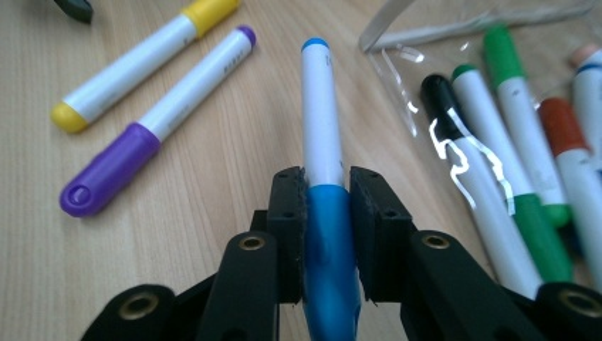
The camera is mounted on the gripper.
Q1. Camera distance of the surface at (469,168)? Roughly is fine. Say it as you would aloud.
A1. one hundred fifty-six millimetres

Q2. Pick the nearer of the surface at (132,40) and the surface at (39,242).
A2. the surface at (39,242)

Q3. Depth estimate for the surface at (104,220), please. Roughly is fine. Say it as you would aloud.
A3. one hundred thirty-eight millimetres

